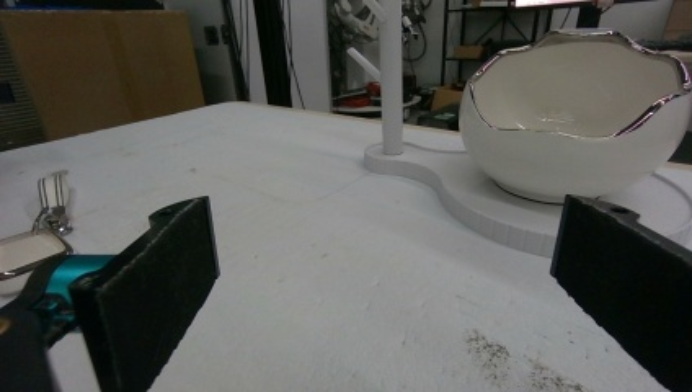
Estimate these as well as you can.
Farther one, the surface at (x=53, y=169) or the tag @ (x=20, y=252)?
the surface at (x=53, y=169)
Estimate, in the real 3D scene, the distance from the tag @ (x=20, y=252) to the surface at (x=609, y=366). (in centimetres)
35 cm
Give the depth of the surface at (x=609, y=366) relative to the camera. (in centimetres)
14 cm
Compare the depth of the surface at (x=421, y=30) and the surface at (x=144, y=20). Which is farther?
the surface at (x=421, y=30)
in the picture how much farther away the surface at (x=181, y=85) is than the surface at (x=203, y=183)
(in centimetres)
155 cm
